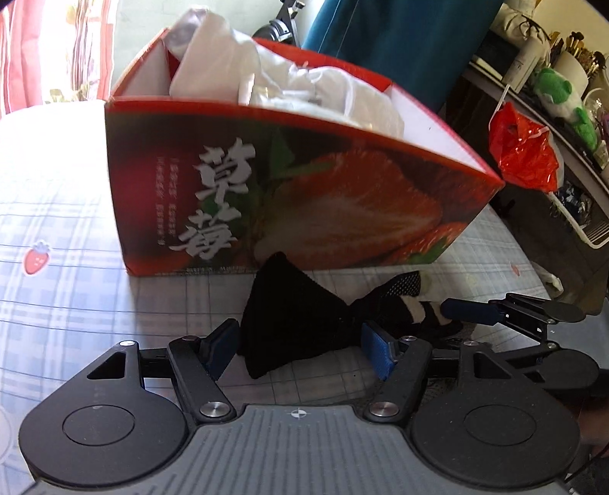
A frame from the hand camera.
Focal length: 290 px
Query: Is the point at (195, 70) nearer to the camera than the point at (263, 41), or the other way round?
Result: the point at (195, 70)
Query: The point at (83, 151) vs the point at (256, 291), which is nearer the lens?
Result: the point at (256, 291)
Query: Which object lies further away from the lens, the point at (127, 282) or the point at (377, 451)?
Result: the point at (127, 282)
